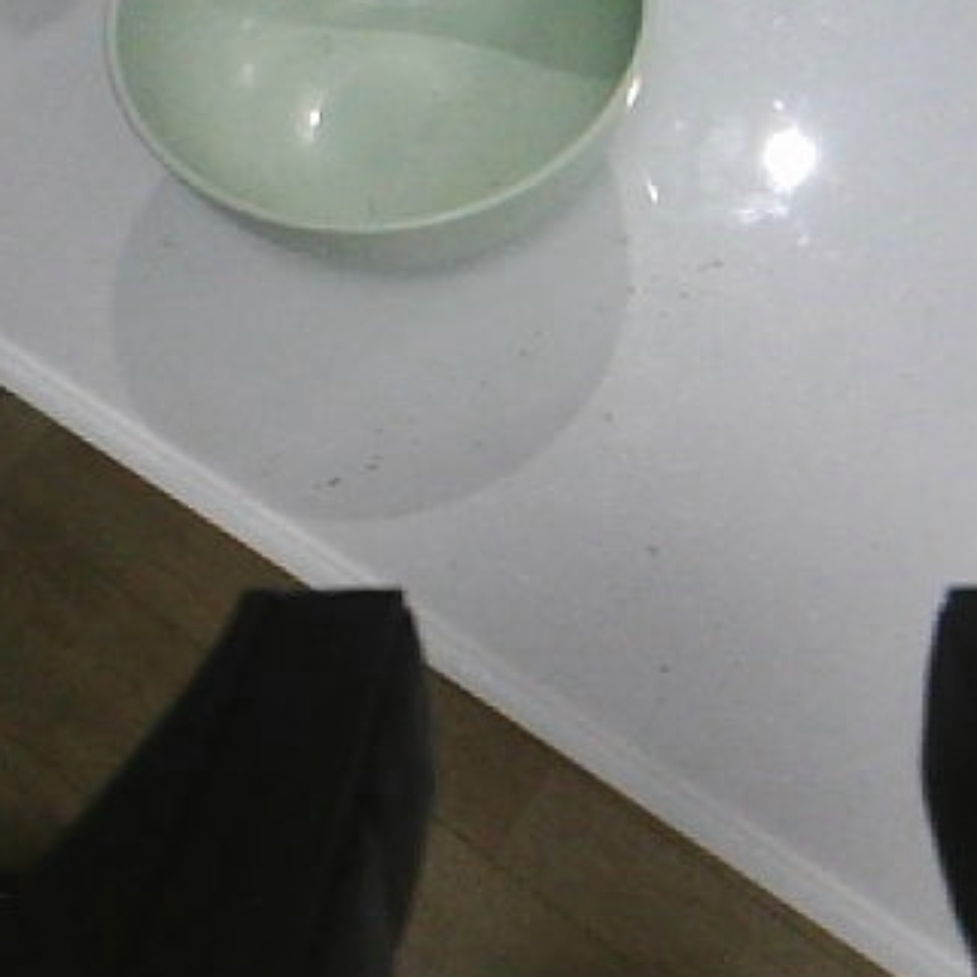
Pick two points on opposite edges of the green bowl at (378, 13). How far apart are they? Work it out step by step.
True size ~ 13.1 cm
Edges: (111, 21), (640, 21)
Size in the image = 640 - 111 = 529 px
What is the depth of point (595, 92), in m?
0.406
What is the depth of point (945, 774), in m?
0.104
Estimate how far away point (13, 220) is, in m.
0.411
